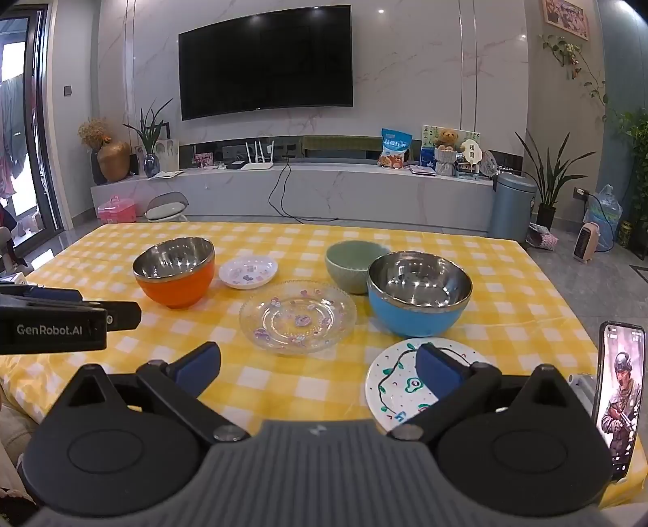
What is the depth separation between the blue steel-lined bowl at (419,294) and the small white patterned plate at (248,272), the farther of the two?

12.7 centimeters.

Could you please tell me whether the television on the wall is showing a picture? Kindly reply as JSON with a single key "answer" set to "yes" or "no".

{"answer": "no"}

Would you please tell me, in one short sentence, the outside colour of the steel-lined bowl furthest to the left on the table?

The bowl is orange on the outside.

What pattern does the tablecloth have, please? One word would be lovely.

Checked

